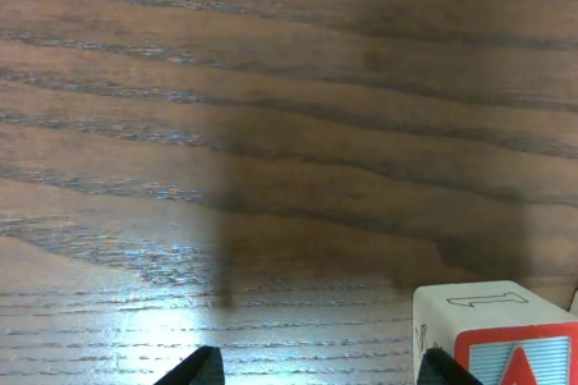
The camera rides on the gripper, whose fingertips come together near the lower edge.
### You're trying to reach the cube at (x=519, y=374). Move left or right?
Right

